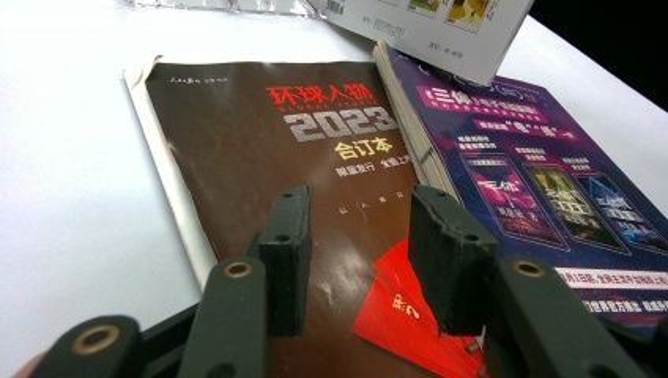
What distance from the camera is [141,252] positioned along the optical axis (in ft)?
0.421

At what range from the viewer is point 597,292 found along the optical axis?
16.0 cm

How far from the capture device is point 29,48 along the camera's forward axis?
18.4 centimetres

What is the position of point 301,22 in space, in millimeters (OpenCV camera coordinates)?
(-28, -149, 304)

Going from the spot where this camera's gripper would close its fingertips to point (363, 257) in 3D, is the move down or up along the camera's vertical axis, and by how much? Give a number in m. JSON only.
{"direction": "down", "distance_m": 0.023}

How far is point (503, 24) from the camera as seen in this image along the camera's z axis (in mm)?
233

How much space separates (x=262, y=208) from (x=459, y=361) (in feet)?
0.337

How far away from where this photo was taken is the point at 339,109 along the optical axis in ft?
0.731

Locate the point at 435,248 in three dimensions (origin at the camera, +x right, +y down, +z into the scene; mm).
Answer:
(25, 14, 83)

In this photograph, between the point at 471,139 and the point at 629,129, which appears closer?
the point at 471,139

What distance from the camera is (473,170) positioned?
7.56 inches

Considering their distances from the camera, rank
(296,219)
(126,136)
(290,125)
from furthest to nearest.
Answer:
(290,125)
(126,136)
(296,219)

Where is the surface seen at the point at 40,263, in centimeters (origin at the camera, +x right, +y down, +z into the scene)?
(-10.0, 2.5, 11.6)

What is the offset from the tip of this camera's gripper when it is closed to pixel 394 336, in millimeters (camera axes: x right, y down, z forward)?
(15, 50, 20)

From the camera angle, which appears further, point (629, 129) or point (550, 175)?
point (629, 129)

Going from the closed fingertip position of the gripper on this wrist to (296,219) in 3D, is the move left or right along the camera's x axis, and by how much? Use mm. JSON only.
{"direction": "left", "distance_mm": 18}

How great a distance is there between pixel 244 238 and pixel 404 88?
14.8 centimetres

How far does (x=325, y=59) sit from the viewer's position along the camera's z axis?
0.887 ft

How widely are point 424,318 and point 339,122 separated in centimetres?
12.5

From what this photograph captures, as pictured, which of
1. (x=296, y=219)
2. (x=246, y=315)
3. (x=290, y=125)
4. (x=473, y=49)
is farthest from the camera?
(x=473, y=49)

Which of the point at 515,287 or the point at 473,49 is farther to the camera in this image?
the point at 473,49

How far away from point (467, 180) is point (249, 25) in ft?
0.674

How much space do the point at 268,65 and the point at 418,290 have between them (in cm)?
17.4

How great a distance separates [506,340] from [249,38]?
10.15 inches

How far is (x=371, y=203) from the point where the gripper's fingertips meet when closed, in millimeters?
63

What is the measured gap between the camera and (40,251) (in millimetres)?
119

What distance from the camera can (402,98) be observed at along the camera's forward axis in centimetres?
22.6
